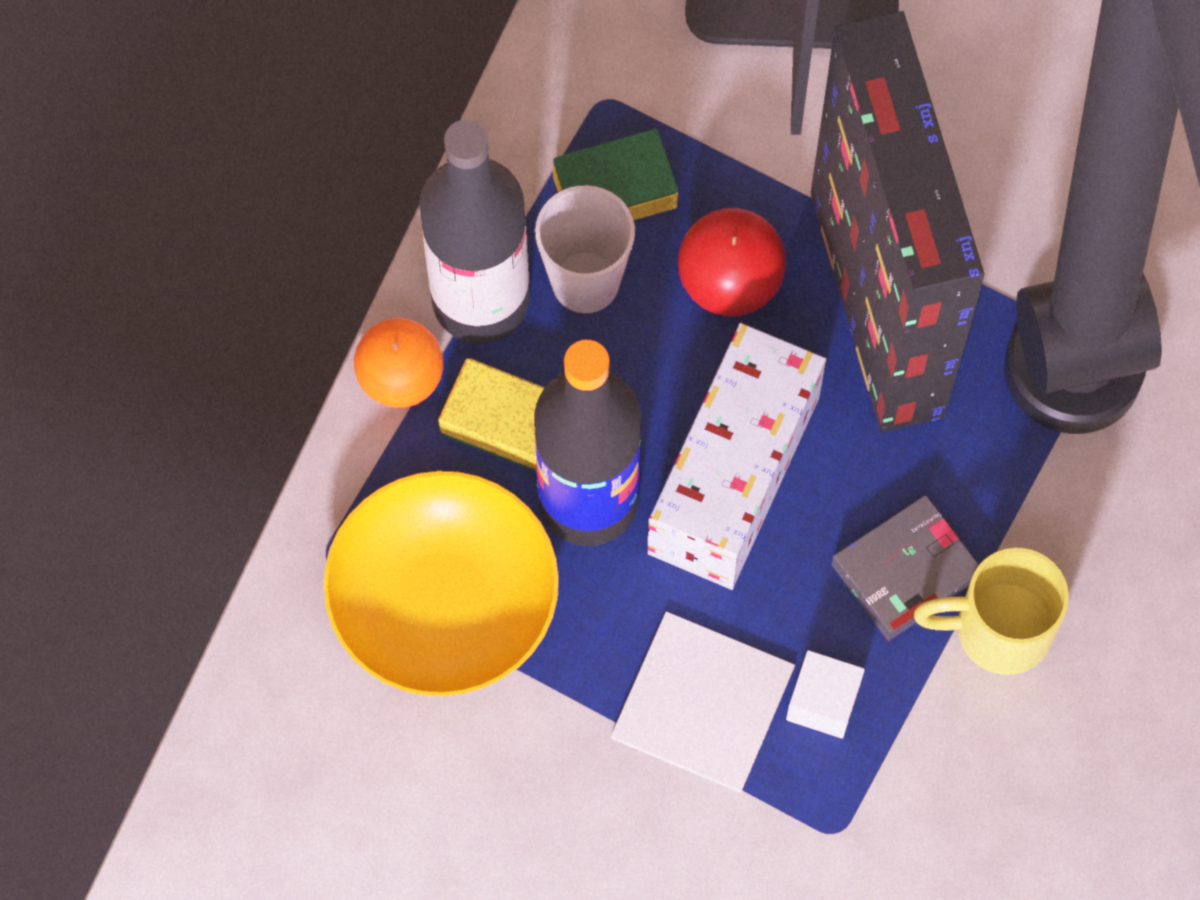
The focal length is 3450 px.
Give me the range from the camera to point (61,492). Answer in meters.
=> 3.39m from the camera.
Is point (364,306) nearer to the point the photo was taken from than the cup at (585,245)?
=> No.
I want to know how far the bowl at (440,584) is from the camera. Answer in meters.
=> Estimated at 2.60m.
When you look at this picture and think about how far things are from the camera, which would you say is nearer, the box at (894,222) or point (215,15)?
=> Pretty sure it's the box at (894,222).
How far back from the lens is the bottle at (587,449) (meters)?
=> 2.42m.
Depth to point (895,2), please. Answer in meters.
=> The camera is 2.75m from point (895,2).
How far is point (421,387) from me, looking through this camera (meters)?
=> Estimated at 2.61m.
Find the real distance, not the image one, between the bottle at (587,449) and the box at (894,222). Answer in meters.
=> approx 0.27m
